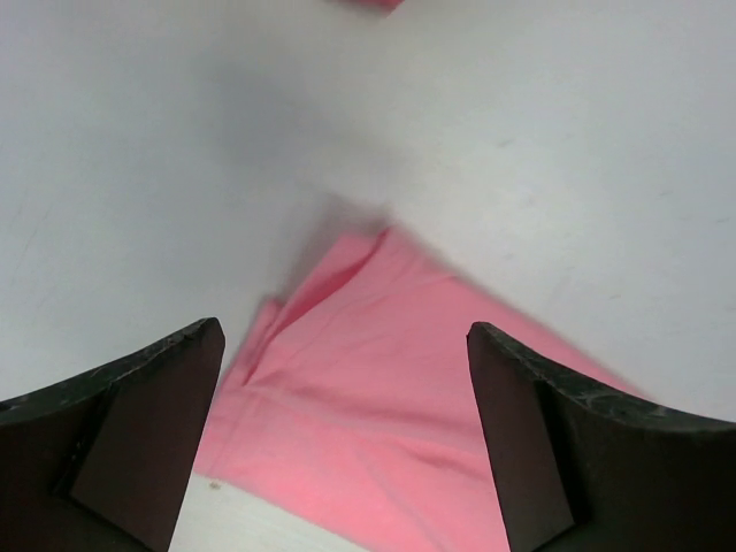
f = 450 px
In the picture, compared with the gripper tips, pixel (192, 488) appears lower.
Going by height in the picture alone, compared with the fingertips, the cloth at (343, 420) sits lower.
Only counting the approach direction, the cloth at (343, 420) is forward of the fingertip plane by 1.1 in.
